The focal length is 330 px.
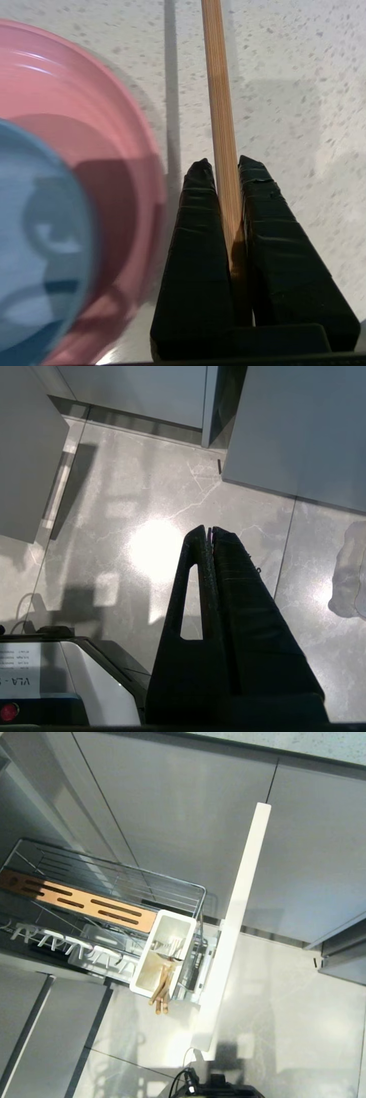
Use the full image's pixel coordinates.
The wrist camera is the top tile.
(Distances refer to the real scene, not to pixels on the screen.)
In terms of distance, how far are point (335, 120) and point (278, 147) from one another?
4.1 cm

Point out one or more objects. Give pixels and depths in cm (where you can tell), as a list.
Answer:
- chopstick (218, 92)
- pink plate (99, 102): 19.4 cm

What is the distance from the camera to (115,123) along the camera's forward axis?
0.635 feet

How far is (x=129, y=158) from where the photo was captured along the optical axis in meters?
0.193

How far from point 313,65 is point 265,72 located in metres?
0.032

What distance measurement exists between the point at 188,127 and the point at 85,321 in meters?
0.123

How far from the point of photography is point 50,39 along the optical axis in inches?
7.34

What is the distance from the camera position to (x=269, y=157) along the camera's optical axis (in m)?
0.202

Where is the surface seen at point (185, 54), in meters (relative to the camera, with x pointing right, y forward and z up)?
(0.001, 0.213, 0.082)

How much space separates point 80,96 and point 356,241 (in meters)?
0.183

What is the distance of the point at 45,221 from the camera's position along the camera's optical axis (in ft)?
0.607

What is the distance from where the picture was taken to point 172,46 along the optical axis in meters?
0.214

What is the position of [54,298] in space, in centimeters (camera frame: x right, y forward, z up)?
(-6.7, 17.5, -6.0)

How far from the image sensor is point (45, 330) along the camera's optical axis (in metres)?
0.170

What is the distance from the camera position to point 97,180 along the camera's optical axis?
0.640ft
